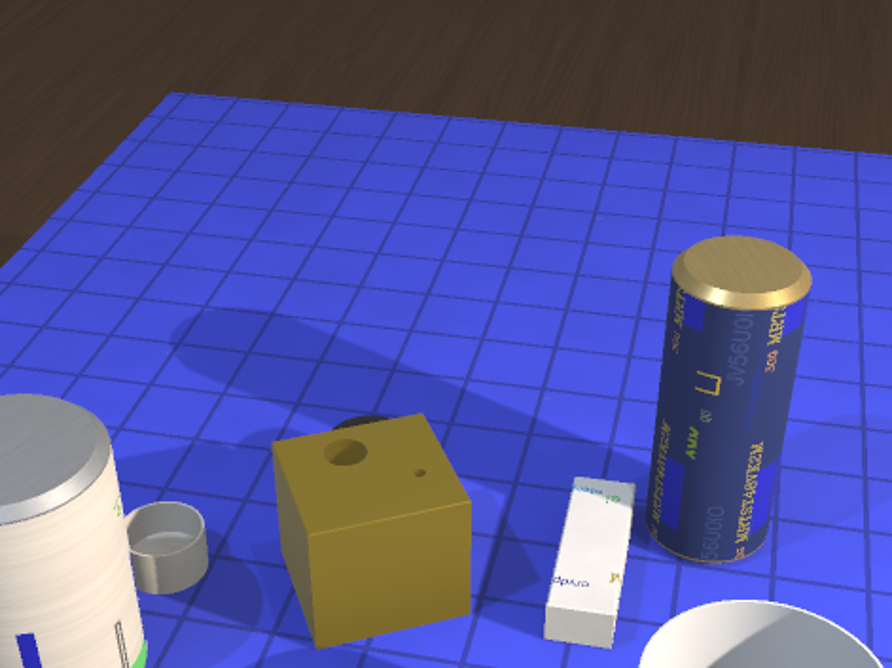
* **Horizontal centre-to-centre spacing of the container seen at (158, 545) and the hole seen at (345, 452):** 7.9 centimetres
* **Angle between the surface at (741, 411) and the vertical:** 0°
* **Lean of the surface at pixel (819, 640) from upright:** 1°
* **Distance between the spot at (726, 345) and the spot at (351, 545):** 16.2 centimetres
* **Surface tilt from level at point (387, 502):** 0°
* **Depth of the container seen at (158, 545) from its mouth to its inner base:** 1.6 centimetres
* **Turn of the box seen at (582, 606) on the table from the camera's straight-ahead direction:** 12°
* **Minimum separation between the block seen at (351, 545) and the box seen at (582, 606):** 3.2 centimetres
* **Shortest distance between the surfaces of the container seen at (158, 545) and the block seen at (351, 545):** 3.1 centimetres
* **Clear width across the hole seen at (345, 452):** 1.8 centimetres
